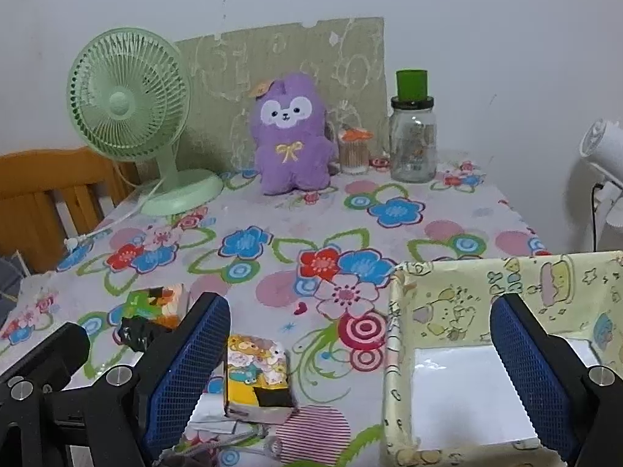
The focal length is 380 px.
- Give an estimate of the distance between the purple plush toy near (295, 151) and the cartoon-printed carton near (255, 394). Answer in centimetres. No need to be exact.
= 44
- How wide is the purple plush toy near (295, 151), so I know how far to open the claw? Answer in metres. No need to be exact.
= 0.13
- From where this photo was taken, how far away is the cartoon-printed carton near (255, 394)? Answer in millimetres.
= 243
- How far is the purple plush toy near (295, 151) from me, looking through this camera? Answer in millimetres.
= 618
